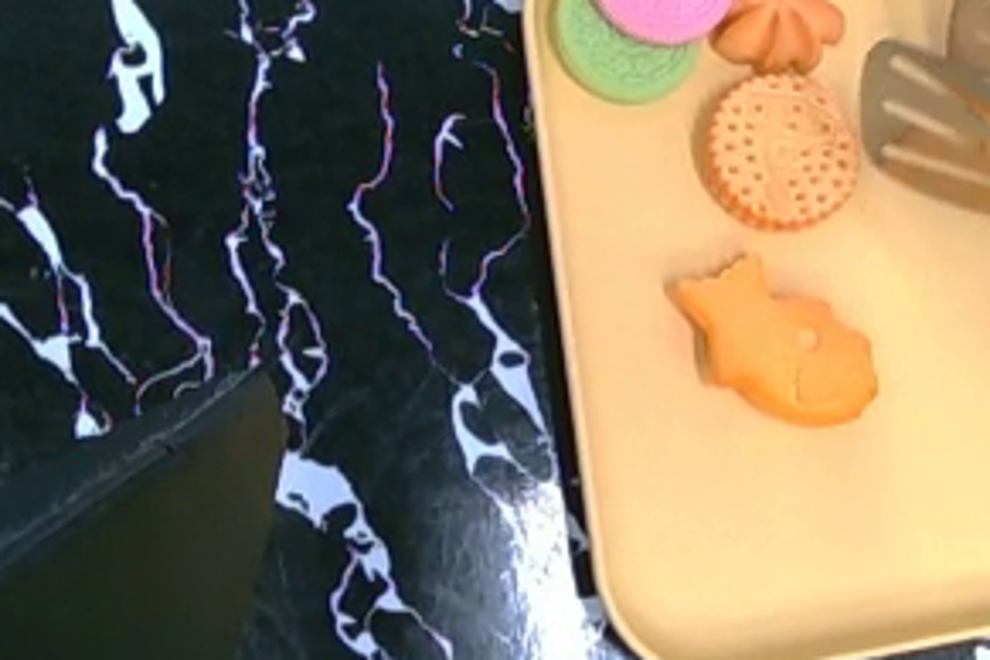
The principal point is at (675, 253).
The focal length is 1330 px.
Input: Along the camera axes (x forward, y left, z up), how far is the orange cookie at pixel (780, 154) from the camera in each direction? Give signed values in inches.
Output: (15.3, -1.2, 1.1)
